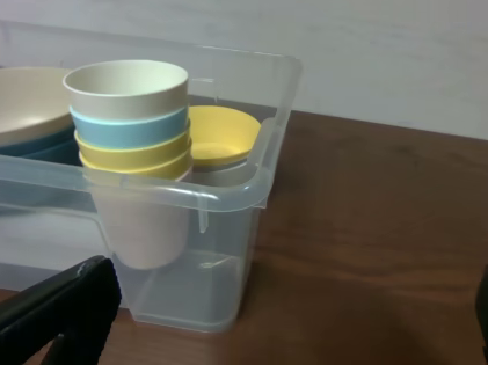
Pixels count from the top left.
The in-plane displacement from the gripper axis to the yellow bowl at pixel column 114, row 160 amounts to 108 millimeters left and 25 millimeters down.
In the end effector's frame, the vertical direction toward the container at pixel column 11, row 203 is down.
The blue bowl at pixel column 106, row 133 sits 215 millimeters from the camera.
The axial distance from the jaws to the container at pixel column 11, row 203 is 105 millimeters.
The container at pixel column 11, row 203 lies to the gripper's left.
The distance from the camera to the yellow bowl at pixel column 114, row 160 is 225 millimeters.
